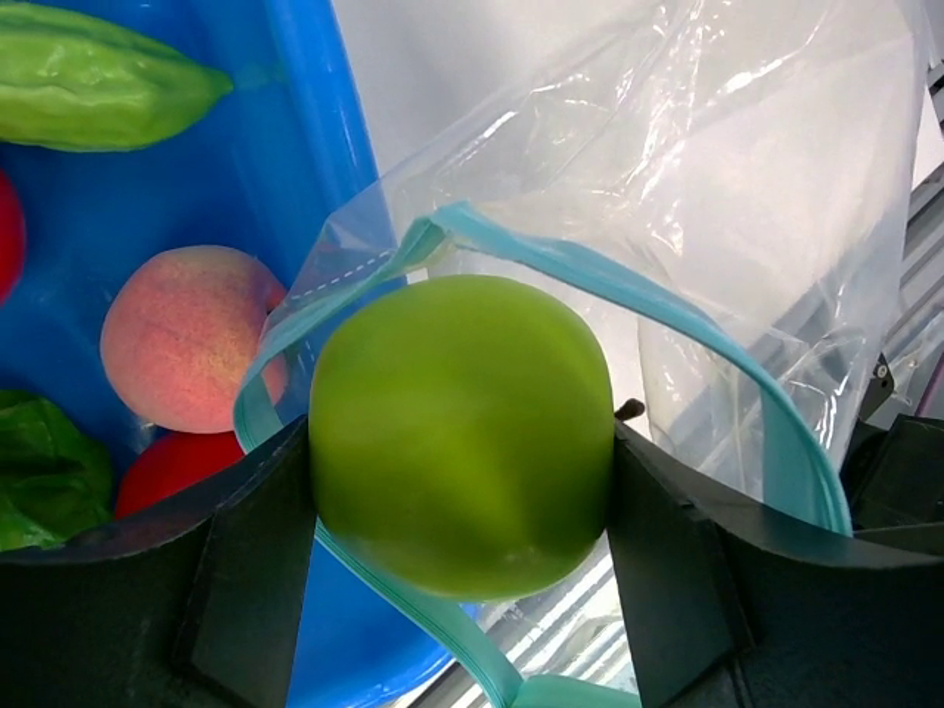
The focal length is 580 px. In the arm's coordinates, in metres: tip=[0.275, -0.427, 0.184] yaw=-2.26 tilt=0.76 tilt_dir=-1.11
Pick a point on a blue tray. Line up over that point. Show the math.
Blue tray: at (254, 177)
Going straight down, the gripper lands at: (466, 433)
Offset right in the picture ≈ -0.045 m
Offset up in the picture ≈ 0.078 m
Picture right, in the arm's axes = (cos(yaw), sin(yaw)) = (cos(-2.26), sin(-2.26)) = (-0.636, -0.772)
Picture up, in the arm's axes = (-sin(yaw), cos(yaw)) = (0.772, -0.636)
Move = offset right × picture right + offset up × picture up = -0.045 × (-0.636, -0.772) + 0.078 × (0.772, -0.636) = (0.089, -0.015) m
Goal = tip + move = (0.275, -0.427) + (0.089, -0.015) = (0.364, -0.442) m
Distance to move = √(0.089² + (-0.015)²) = 0.090 m
Lined up before moving (within 0.02 m)? 0.090 ≥ 0.02, so no
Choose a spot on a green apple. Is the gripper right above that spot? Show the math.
Green apple: at (460, 424)
Going straight down, the gripper lands at: (466, 433)
Offset right in the picture ≈ -0.013 m
Offset up in the picture ≈ 0.014 m
Picture right, in the arm's axes = (cos(yaw), sin(yaw)) = (cos(-2.26), sin(-2.26)) = (-0.636, -0.772)
Picture up, in the arm's axes = (-sin(yaw), cos(yaw)) = (0.772, -0.636)
Move = offset right × picture right + offset up × picture up = -0.013 × (-0.636, -0.772) + 0.014 × (0.772, -0.636) = (0.019, 0.001) m
Goal = tip + move = (0.275, -0.427) + (0.019, 0.001) = (0.294, -0.426) m
Distance to move = √(0.019² + 0.001²) = 0.019 m
Lined up (within 0.02 m)? 0.019 < 0.02, so yes
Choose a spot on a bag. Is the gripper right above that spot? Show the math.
Bag: at (696, 180)
Going straight down, the gripper lands at: (466, 433)
Offset right in the picture ≈ 0.214 m
Offset up in the picture ≈ 0.091 m
Picture right, in the arm's axes = (cos(yaw), sin(yaw)) = (cos(-2.26), sin(-2.26)) = (-0.636, -0.772)
Picture up, in the arm's axes = (-sin(yaw), cos(yaw)) = (0.772, -0.636)
Move = offset right × picture right + offset up × picture up = 0.214 × (-0.636, -0.772) + 0.091 × (0.772, -0.636) = (-0.066, -0.223) m
Goal = tip + move = (0.275, -0.427) + (-0.066, -0.223) = (0.209, -0.650) m
Distance to move = √((-0.066)² + (-0.223)²) = 0.233 m
Lined up (within 0.02 m)? 0.233 ≥ 0.02, so no
